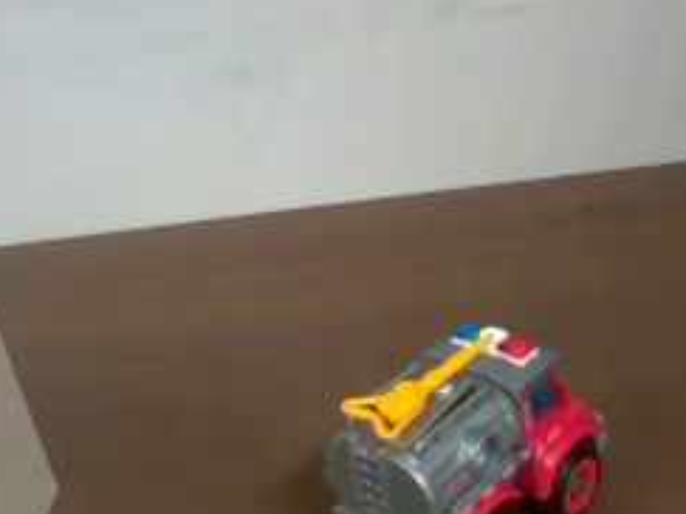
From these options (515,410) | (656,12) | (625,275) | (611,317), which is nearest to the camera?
(515,410)

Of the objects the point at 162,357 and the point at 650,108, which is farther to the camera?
the point at 650,108

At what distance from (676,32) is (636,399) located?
0.28m

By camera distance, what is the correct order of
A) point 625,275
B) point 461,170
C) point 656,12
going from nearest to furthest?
point 625,275
point 656,12
point 461,170

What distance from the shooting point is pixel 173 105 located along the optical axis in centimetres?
60.6

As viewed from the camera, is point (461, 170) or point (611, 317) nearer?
point (611, 317)

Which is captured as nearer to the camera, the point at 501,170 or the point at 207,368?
the point at 207,368

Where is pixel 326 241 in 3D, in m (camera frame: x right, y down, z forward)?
(-0.012, -0.009, 0.586)

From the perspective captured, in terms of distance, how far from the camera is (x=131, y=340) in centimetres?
50.5

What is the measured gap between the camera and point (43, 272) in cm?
60.2

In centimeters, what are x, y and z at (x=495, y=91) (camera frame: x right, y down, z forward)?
(9.7, -10.6, 60.4)

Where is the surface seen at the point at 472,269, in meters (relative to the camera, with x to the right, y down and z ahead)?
(0.073, 0.008, 0.530)

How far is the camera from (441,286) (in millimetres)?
517

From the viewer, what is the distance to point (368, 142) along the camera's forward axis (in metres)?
0.62

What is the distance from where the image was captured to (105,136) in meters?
0.62

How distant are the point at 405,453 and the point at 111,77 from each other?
400 mm

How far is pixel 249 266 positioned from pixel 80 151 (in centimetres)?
15.2

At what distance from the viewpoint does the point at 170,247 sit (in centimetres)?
61.3

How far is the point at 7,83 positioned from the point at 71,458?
294 millimetres

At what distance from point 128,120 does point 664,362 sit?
1.221 feet

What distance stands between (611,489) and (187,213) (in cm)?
37.6

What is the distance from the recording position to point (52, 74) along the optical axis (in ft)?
1.96

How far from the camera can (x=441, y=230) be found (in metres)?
0.58
